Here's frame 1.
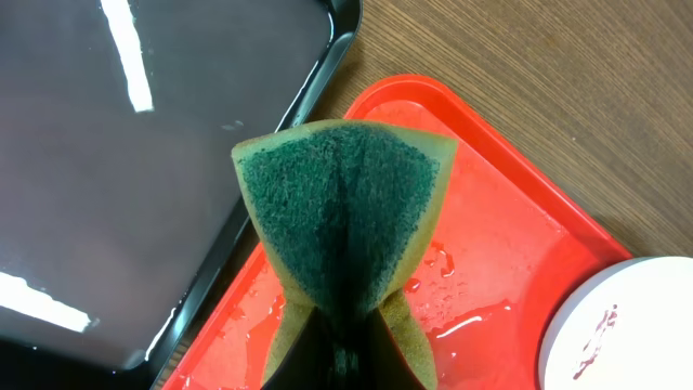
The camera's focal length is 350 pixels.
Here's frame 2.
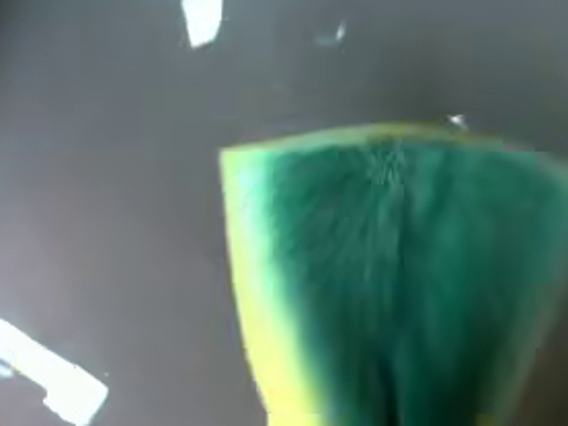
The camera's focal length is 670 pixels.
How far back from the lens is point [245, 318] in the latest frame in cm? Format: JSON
{"result_cm": 14.6}
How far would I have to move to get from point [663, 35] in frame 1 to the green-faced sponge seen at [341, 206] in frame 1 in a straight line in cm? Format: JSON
{"result_cm": 36.3}
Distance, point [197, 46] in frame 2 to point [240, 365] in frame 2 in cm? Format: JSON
{"result_cm": 6.7}
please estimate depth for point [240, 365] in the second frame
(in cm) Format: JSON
{"result_cm": 14.8}
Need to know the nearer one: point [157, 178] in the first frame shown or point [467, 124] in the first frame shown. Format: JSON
{"result": "point [157, 178] in the first frame shown"}
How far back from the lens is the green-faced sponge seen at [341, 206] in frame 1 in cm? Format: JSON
{"result_cm": 8.5}
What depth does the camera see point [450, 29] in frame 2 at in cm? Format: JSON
{"result_cm": 13.0}
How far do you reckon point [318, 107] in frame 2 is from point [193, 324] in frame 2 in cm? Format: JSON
{"result_cm": 5.4}
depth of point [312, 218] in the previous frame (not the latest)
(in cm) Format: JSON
{"result_cm": 8.4}
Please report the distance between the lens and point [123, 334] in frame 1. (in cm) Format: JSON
{"result_cm": 21.0}
